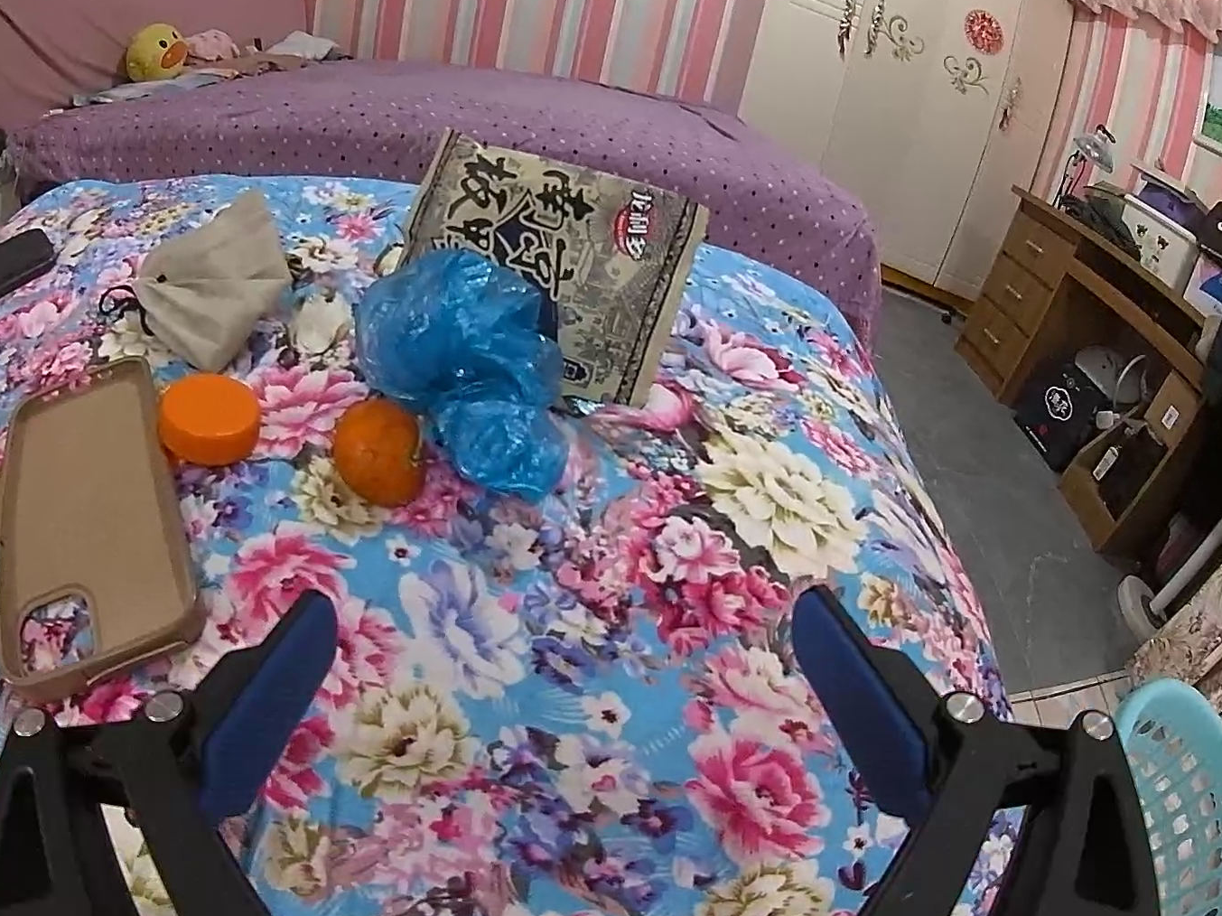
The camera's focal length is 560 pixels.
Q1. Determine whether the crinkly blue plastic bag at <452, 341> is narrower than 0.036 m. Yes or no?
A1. No

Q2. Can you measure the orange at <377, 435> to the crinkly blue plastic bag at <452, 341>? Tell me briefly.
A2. Best guess: 0.038 m.

